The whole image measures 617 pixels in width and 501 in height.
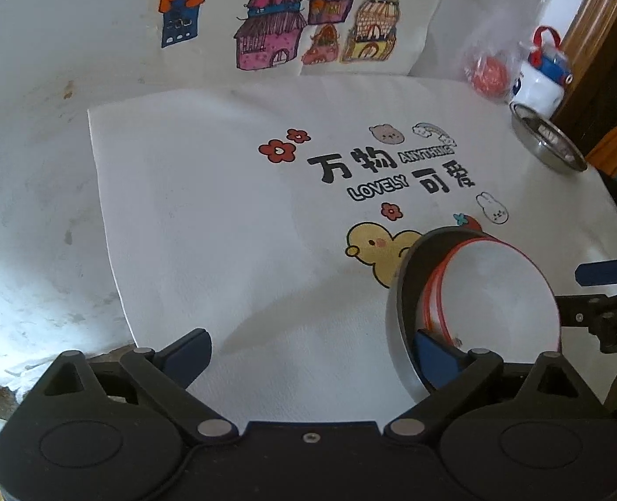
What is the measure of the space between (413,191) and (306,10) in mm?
229

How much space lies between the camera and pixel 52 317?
0.473m

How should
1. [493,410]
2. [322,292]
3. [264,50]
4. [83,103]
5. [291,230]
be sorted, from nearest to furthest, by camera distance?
[493,410], [322,292], [291,230], [83,103], [264,50]

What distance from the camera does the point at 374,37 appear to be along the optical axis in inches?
14.07

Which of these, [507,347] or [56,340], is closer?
[507,347]

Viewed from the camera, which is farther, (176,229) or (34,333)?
(34,333)

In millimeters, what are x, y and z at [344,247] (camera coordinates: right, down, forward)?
(25, -2, 230)

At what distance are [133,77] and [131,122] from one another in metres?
0.057

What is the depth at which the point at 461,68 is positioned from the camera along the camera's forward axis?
46.9 centimetres

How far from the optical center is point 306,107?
321mm

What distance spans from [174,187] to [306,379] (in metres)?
0.163

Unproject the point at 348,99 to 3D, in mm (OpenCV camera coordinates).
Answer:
(45, -173, 349)

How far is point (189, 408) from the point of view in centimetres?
6.6

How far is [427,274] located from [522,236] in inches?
7.88

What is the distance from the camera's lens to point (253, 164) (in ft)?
0.842

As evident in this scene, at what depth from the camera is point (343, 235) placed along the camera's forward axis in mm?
236

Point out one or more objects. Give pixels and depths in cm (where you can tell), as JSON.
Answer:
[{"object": "wider dark dish", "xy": [409, 285], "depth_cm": 16.1}, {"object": "steel bowl", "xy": [546, 140]}, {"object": "white bowl", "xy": [497, 299], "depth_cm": 16.3}, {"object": "red strap", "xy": [536, 57], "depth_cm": 40.4}]

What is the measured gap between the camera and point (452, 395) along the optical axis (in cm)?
7.0
